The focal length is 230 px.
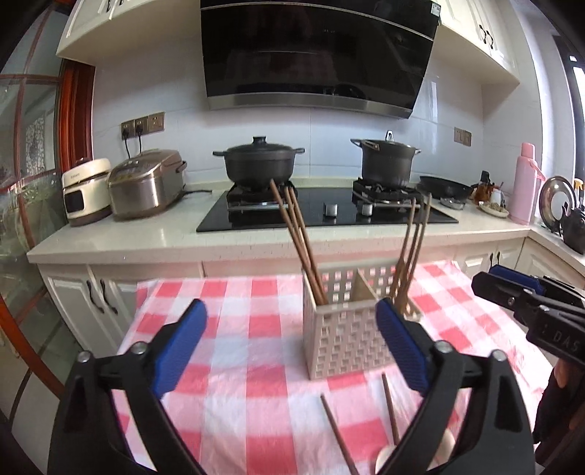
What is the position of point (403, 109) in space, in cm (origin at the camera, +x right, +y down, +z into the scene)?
(51.5, -60.2, 81.5)

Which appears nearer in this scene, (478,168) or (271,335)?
(271,335)

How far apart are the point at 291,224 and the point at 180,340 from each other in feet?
0.69

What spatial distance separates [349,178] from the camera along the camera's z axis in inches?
40.48

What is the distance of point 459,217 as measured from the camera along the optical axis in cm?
66.3

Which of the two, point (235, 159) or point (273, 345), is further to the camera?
point (235, 159)

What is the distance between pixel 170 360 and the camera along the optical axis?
6.8cm

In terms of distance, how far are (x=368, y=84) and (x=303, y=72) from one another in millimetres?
273

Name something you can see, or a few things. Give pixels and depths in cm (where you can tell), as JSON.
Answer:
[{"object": "white lattice utensil holder", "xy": [344, 329], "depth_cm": 22.7}, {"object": "black hob", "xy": [329, 212], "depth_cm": 58.7}, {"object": "pink flask", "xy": [525, 183]}, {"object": "white counter", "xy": [146, 238], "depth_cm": 49.7}, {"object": "pink checked tablecloth", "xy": [234, 402], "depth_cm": 23.6}]

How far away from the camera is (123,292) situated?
0.51 metres

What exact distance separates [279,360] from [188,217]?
49.5 cm

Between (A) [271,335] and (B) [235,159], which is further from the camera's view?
(B) [235,159]

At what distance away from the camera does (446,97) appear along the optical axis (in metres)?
0.88

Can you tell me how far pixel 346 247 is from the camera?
0.49m

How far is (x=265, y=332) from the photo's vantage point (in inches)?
14.28

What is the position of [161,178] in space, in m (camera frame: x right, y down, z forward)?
(-0.428, -0.204, 0.635)

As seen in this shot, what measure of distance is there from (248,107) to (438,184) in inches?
36.72

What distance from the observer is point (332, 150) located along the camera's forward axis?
0.98 meters
